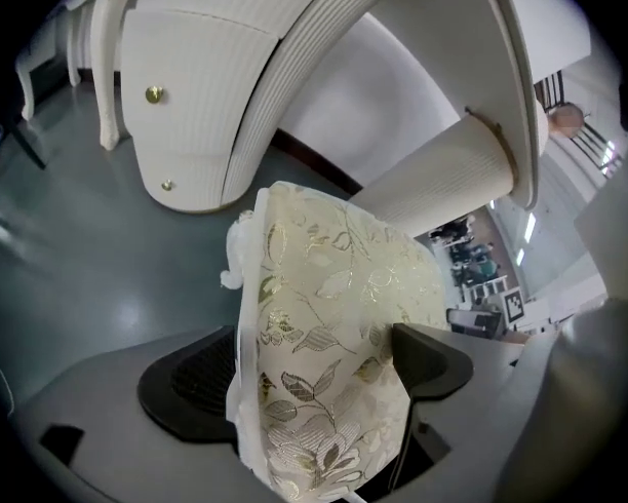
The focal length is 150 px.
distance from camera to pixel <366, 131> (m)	0.62
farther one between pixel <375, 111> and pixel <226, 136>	pixel <375, 111>
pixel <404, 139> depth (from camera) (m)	0.61
